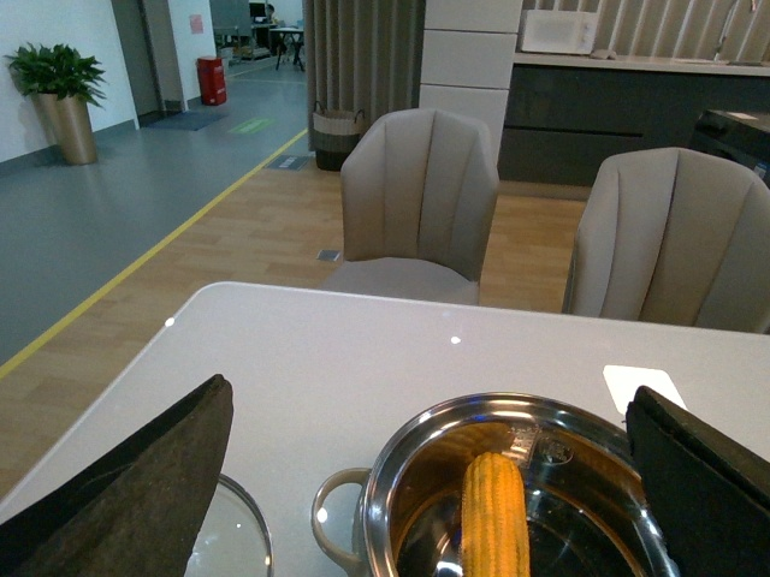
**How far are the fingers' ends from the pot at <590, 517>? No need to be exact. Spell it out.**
fourteen inches

